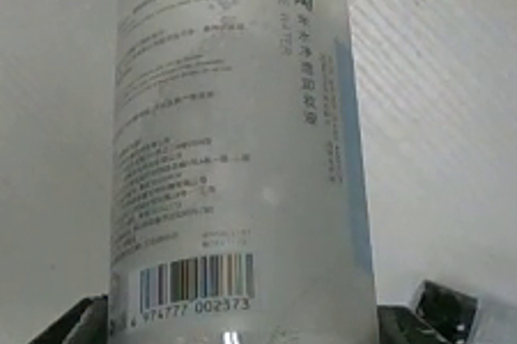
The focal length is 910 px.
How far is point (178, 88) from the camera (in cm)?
13.6
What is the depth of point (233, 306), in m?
0.121
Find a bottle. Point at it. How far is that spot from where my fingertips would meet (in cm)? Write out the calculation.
Where the fingertips would meet: at (242, 322), depth ≈ 14.9 cm
Bottle: at (242, 313), depth ≈ 12.1 cm
Forward = object depth - fingertip depth = 12.1 - 14.9 = -2.8 cm
Right of the fingertips ≈ 0.0 cm
Down from the fingertips ≈ -0.5 cm
Total distance = sqrt(forward^2 + right^2 + down^2) = sqrt((-2.8)^2 + 0.0^2 + (-0.5)^2) = 2.8 cm
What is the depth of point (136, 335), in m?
0.126
